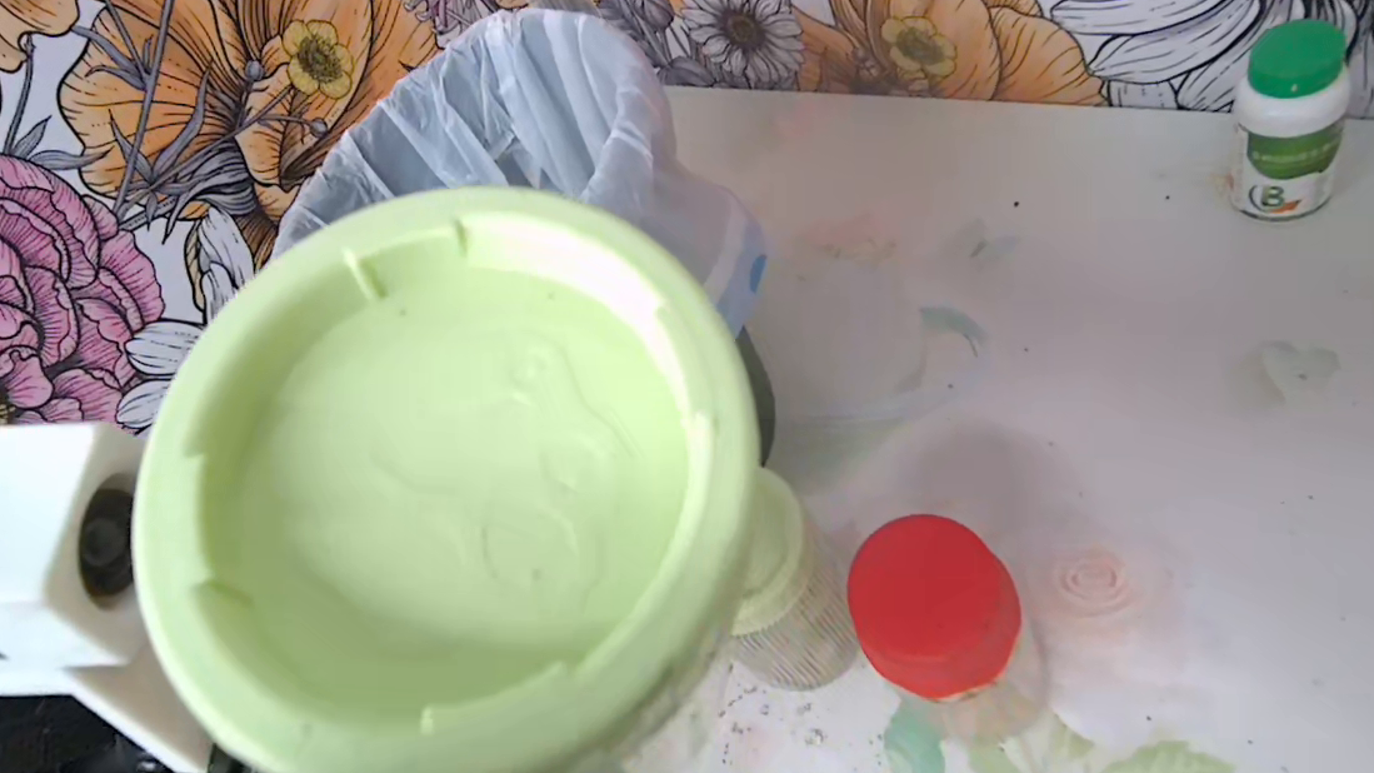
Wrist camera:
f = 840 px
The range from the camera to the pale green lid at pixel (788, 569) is 39 centimeters.
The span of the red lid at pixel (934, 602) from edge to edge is 7 centimeters.
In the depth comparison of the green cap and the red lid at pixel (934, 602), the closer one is the red lid.
